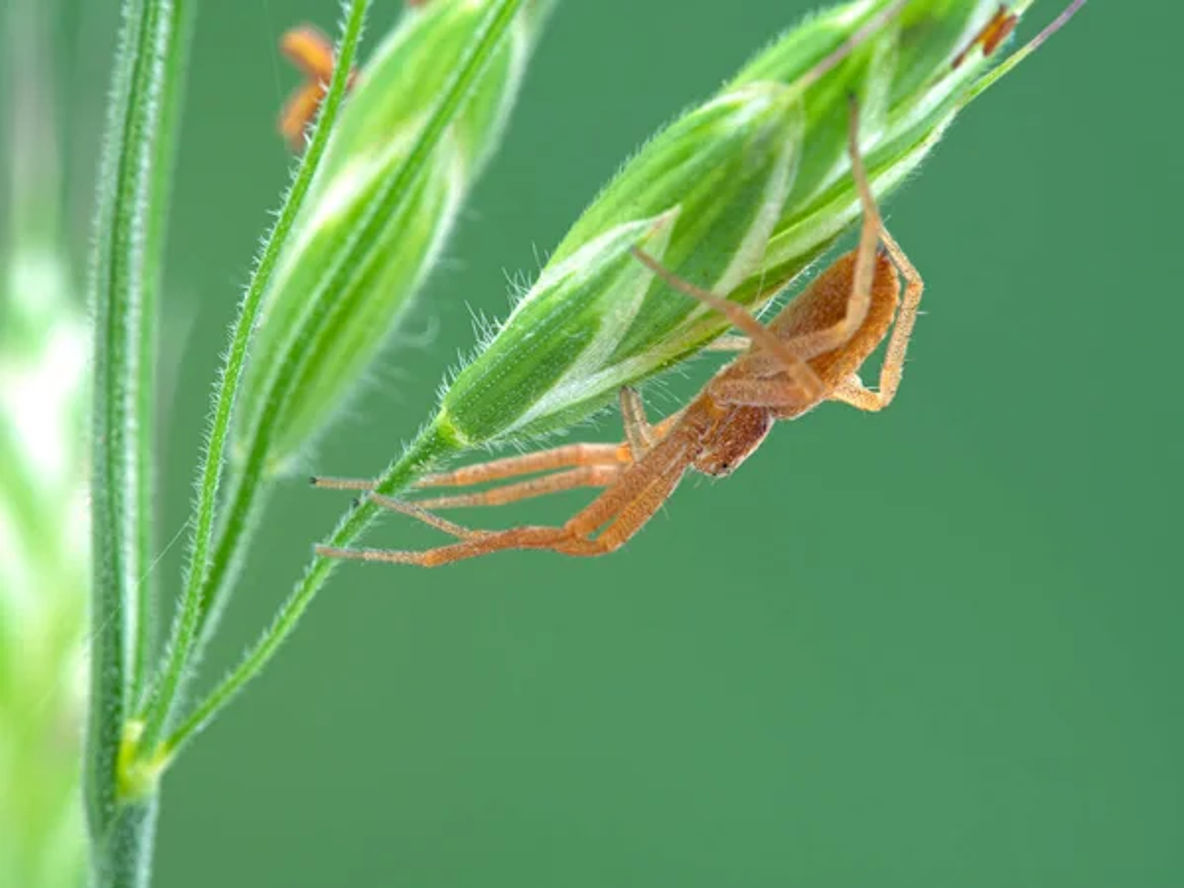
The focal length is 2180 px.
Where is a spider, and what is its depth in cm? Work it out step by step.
Position in the image: (711, 421)
Edge pixels: (332, 557), (918, 279)
Span in pixels = √((918 - 332)² + (557 - 279)²) = 649 px
True span ≈ 1.5 cm
Distance = focal length · true span / span in pixels = 2180 · 1.5 / 649 = 5.0 cm
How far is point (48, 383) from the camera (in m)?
0.05
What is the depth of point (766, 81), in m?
0.04
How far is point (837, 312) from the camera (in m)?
0.05
